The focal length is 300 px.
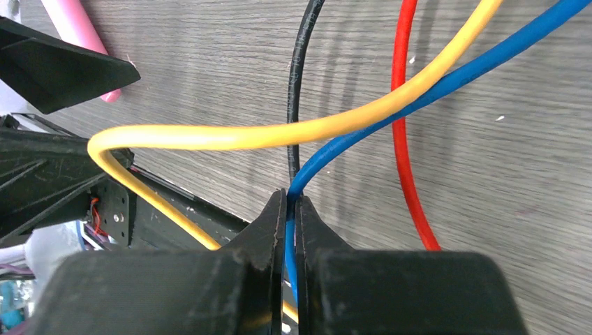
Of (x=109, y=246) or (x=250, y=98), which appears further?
(x=109, y=246)

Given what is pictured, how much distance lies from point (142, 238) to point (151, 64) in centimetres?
17.8

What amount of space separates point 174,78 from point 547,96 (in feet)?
0.842

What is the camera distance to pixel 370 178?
17.3 cm

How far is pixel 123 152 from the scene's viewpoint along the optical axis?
0.520ft

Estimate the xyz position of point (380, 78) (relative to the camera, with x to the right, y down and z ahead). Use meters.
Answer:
(0.044, -0.049, 0.163)

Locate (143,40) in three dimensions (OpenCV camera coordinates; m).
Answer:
(-0.145, -0.120, 0.281)

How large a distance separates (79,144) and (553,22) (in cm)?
19.0

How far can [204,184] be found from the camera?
0.256 meters

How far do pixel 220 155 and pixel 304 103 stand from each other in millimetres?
89

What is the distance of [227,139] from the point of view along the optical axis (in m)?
0.074

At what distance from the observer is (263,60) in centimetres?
20.5

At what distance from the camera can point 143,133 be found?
0.264ft

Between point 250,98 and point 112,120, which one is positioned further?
point 112,120

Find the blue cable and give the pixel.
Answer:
[450,83]

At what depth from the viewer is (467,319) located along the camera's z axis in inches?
1.18

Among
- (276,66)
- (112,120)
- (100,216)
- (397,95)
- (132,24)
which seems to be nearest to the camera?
(397,95)

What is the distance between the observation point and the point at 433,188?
154 mm

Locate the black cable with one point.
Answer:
(297, 84)

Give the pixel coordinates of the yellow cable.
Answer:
[278,132]
